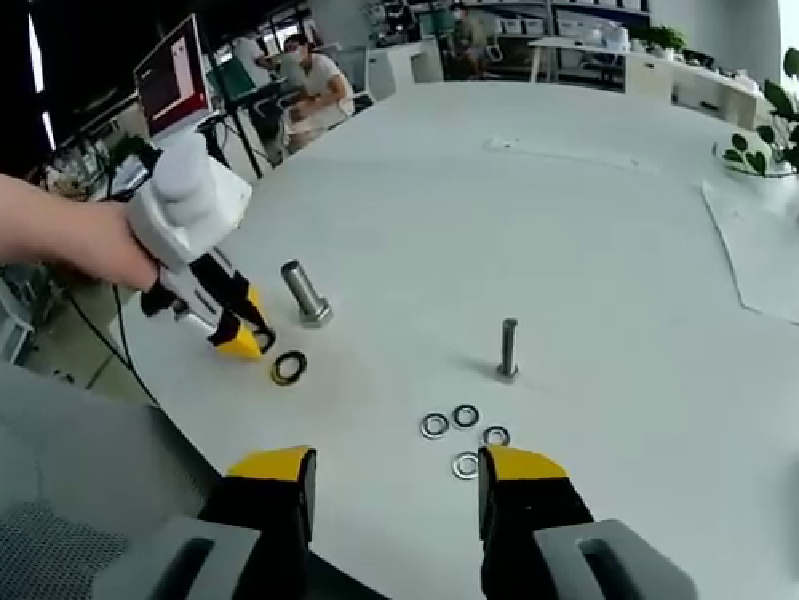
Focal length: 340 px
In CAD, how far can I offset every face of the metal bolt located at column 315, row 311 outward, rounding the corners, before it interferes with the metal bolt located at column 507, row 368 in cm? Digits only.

16.0

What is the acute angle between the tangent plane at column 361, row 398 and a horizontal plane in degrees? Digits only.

0

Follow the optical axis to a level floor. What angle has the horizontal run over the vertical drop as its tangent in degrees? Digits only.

45

